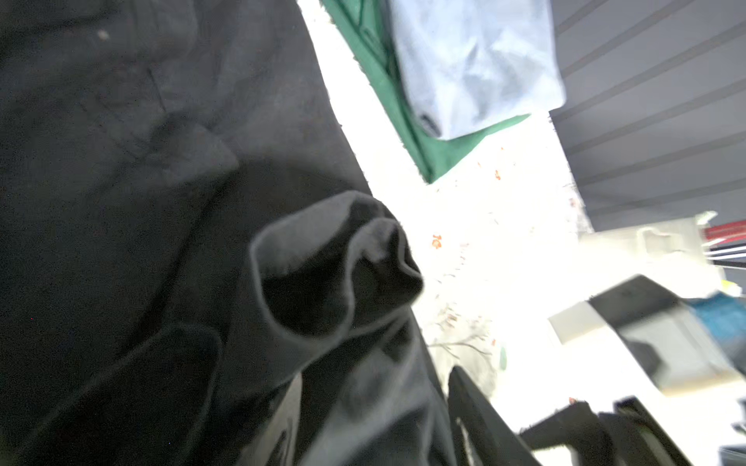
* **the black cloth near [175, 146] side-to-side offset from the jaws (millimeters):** left 77
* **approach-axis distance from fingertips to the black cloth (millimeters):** 46
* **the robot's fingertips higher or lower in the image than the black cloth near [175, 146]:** lower
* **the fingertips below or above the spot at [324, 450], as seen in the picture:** above
